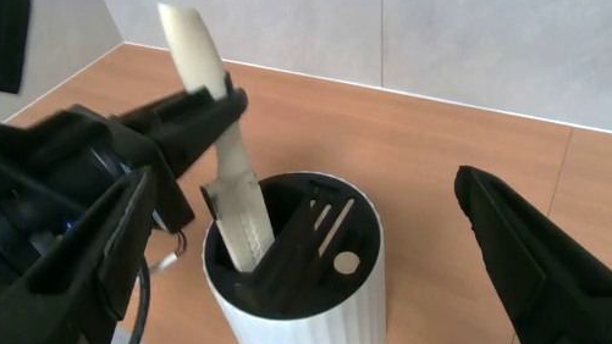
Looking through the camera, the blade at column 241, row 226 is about 0.311 m away.
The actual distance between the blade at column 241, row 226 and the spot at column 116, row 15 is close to 1.025 m.
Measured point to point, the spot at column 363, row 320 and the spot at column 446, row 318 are 0.195 m apart.
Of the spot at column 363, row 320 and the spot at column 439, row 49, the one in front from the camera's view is the spot at column 363, row 320.
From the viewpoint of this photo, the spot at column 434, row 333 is 0.464 m away.
